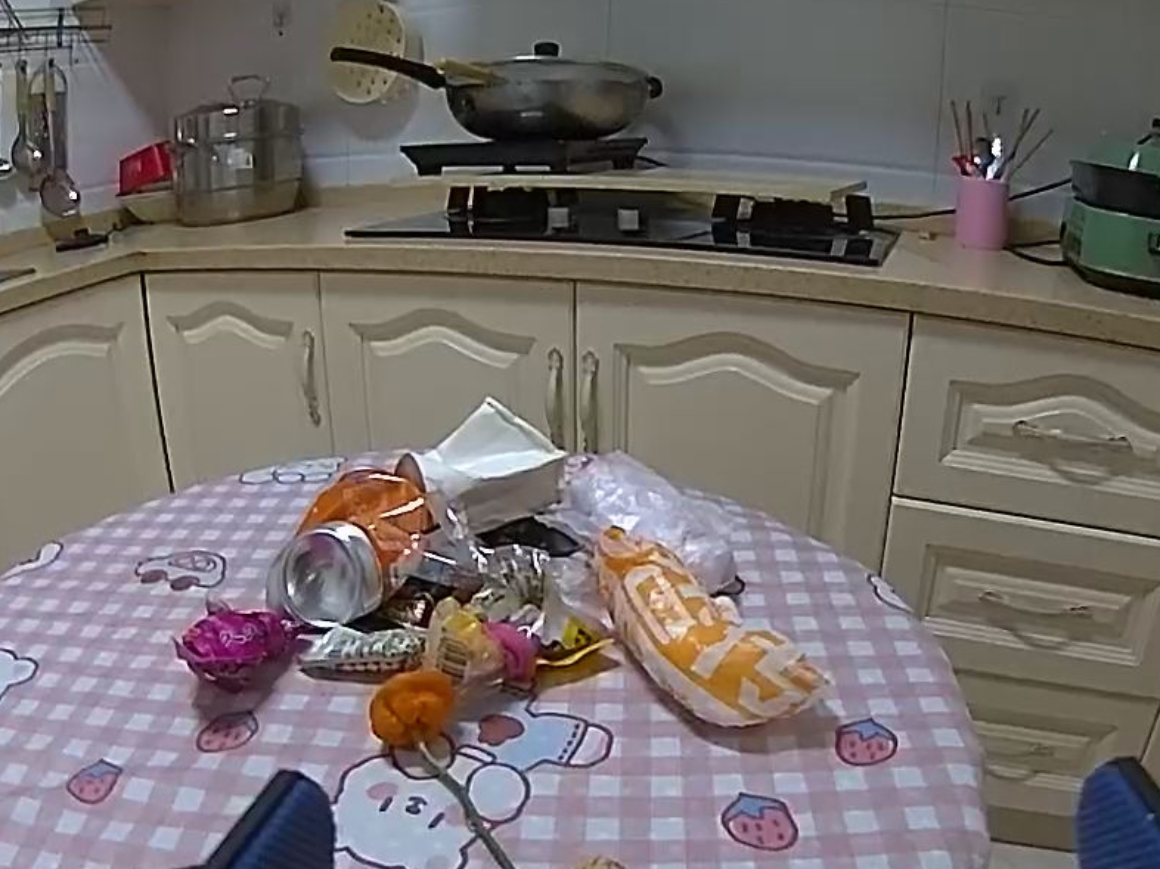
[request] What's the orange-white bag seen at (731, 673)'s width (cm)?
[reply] 4.7
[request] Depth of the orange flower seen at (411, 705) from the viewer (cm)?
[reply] 34.3
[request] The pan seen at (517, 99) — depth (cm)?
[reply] 119.2
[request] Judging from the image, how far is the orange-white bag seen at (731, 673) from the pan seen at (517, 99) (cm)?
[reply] 109.9
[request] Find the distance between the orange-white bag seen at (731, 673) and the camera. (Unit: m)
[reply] 0.364
